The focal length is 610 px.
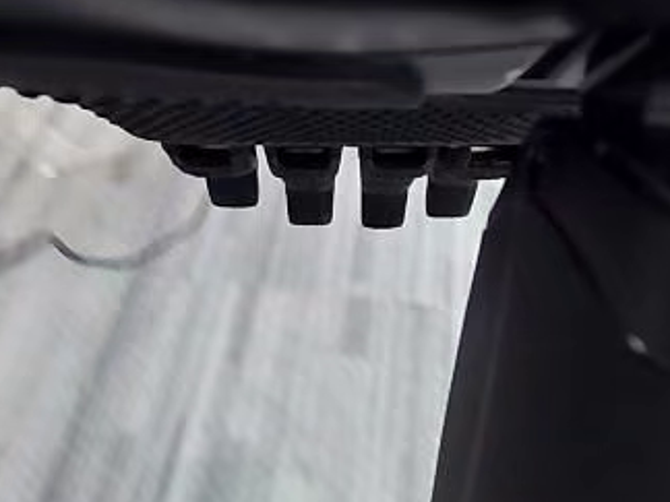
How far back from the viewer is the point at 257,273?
2.501ft

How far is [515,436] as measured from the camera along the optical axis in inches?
2.52

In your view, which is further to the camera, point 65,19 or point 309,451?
point 309,451

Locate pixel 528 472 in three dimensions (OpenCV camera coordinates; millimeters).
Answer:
(20, 23, 62)

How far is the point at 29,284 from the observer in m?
0.736

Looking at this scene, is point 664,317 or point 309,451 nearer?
point 664,317

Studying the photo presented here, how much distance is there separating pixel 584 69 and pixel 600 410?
32mm

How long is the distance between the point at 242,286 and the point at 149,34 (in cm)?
70.4

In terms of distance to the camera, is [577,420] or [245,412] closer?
[577,420]

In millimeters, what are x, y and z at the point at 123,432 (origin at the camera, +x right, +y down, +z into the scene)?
(-218, 188, 640)

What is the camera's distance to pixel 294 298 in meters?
0.746

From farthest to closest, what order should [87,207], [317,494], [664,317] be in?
[87,207] → [317,494] → [664,317]

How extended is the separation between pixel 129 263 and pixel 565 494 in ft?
2.469

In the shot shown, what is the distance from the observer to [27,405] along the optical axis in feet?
2.143

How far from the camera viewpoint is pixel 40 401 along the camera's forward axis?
657 millimetres

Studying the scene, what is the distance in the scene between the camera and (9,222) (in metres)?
0.781

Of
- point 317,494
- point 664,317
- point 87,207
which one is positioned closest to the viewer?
point 664,317

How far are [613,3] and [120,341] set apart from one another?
0.712m

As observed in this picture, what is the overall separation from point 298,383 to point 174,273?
8.21 inches

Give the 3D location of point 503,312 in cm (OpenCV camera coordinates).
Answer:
(1.8, 0.7, 6.6)

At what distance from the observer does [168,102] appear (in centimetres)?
7.6

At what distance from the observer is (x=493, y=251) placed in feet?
0.242

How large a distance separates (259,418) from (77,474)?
0.184 metres
